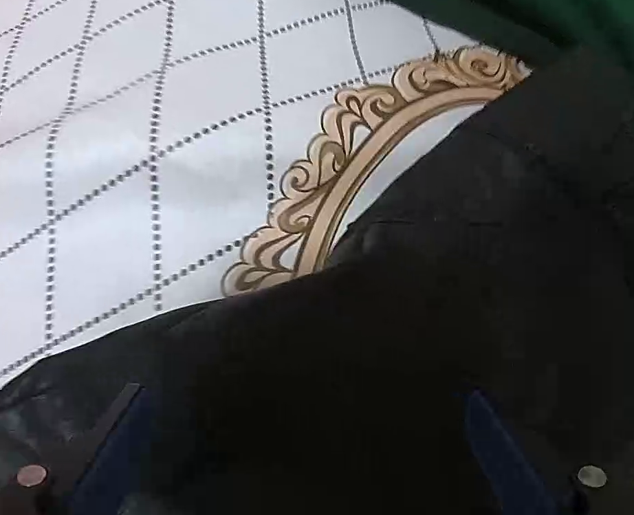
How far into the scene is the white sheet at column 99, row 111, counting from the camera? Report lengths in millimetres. Estimated at 179 millimetres.
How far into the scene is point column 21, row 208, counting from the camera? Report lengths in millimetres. Estimated at 162 millimetres.
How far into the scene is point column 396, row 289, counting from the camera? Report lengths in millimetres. Estimated at 137 millimetres.
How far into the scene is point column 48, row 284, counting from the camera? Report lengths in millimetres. Estimated at 156 millimetres.
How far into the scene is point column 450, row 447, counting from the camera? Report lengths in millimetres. Estimated at 114 millimetres.
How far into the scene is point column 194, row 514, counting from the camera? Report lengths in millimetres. Estimated at 104 millimetres.
